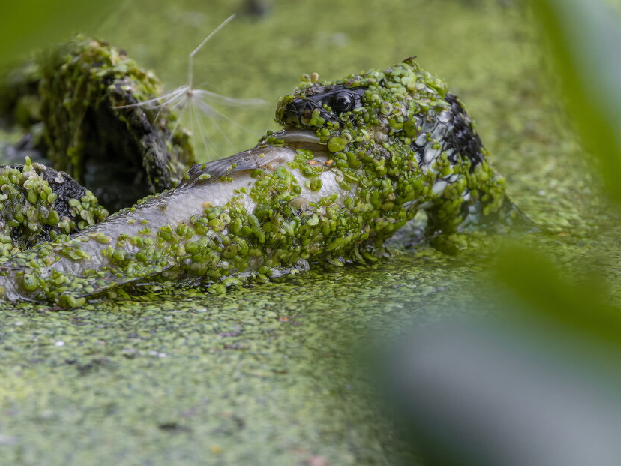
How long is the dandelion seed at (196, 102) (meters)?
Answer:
0.024
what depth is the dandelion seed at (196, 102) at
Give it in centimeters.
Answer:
21.3
